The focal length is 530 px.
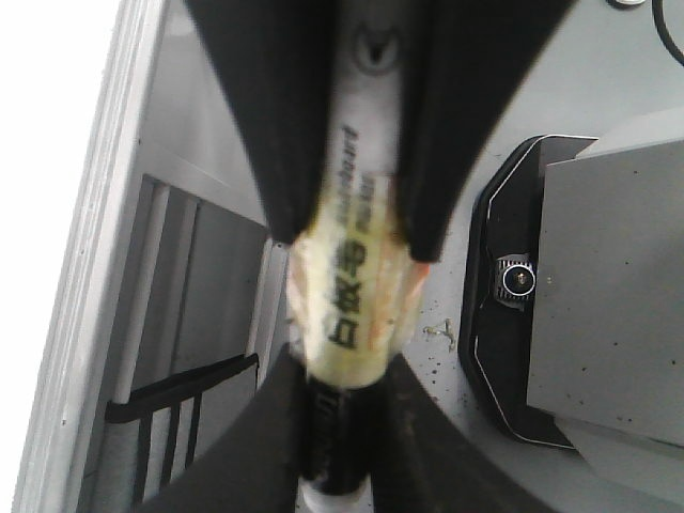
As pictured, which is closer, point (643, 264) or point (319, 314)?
point (319, 314)

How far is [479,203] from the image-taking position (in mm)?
975

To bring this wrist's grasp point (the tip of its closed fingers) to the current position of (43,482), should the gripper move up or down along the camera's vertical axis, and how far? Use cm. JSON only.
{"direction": "down", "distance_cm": 6.4}

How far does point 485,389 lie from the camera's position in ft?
2.887

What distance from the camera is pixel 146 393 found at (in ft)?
1.210

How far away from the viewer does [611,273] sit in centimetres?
62.2

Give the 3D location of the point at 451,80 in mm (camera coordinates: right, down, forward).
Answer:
(12, -17, 59)

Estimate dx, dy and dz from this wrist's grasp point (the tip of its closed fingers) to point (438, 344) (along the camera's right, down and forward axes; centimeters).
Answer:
(17.9, 17.1, 86.7)

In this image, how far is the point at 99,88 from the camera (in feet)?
0.720

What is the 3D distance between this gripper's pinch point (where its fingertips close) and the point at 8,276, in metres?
0.153

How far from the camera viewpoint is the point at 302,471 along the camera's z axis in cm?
9.7

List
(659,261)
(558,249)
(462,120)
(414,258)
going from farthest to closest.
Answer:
1. (558,249)
2. (659,261)
3. (414,258)
4. (462,120)

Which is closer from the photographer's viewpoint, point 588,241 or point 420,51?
point 420,51

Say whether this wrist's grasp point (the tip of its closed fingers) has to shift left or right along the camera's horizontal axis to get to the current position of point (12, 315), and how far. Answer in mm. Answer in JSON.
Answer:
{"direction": "left", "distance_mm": 125}

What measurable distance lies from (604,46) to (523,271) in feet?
1.739

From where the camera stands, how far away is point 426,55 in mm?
69

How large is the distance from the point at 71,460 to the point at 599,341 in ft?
1.912

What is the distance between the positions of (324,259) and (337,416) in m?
0.029

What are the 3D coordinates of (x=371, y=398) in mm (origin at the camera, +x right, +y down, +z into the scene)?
(5, 29, 93)

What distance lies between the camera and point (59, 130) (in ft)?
0.690

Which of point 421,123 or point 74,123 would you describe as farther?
point 74,123

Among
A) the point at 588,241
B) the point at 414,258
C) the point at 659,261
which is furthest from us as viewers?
the point at 588,241

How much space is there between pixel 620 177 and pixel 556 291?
0.608 feet

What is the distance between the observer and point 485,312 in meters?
0.869

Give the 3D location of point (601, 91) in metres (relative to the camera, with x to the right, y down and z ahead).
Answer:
(0.494, -0.275, 1.017)

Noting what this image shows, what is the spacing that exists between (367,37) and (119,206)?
0.602 feet
